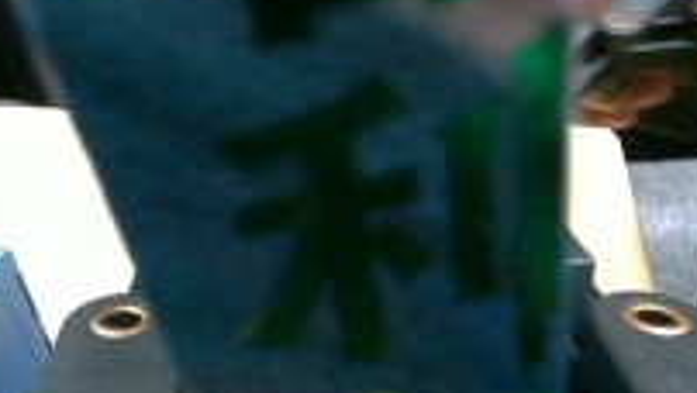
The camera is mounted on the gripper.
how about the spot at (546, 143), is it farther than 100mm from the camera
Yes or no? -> no
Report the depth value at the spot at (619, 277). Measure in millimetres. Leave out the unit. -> 370
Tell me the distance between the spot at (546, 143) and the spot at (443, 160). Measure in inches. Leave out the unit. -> 0.3
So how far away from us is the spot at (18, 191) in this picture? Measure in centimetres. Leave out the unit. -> 45.9
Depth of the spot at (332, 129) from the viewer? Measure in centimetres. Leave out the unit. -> 5.1
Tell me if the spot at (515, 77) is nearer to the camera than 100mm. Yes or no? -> yes
